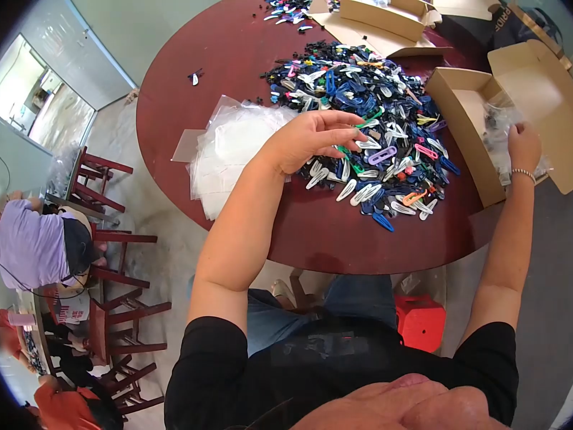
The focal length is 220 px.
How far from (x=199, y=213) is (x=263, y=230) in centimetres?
14.1

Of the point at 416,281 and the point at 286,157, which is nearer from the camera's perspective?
the point at 286,157

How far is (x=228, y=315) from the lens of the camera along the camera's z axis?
278 mm

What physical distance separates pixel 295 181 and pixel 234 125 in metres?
0.171

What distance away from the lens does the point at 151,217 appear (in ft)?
4.400

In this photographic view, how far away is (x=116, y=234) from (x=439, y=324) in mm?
1881

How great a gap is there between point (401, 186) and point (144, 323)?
157.7cm

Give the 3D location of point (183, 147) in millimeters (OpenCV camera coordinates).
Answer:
(-218, -141, 414)

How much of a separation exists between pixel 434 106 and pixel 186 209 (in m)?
0.569

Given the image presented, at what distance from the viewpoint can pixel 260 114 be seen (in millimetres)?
400

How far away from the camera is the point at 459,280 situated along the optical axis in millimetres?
854

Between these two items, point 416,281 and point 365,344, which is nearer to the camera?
point 365,344

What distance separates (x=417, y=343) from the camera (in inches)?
30.62

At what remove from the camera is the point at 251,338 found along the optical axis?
1.665 feet

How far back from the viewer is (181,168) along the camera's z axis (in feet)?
1.323

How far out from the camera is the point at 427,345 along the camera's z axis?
0.765 meters

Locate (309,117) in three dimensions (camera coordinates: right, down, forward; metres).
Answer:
(0.029, -0.128, 0.269)

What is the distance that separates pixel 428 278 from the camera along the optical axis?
1.056 meters

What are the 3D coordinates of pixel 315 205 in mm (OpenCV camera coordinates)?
(49, -15, 366)

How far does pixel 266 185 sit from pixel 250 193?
0.078ft
